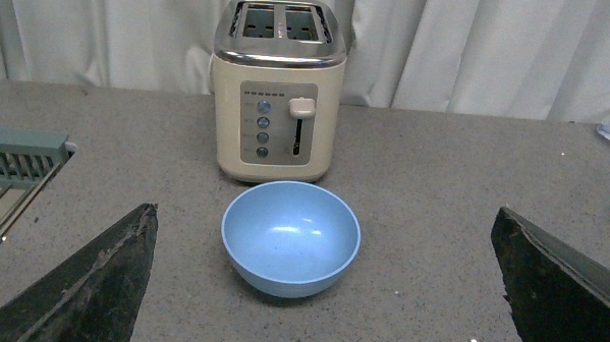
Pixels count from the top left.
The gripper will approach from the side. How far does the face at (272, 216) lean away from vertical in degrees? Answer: 29°
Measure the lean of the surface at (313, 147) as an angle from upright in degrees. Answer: 2°
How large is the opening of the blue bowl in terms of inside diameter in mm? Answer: 130 millimetres
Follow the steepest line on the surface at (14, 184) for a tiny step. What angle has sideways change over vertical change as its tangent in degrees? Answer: 87°
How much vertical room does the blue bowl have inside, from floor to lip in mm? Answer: 55 millimetres
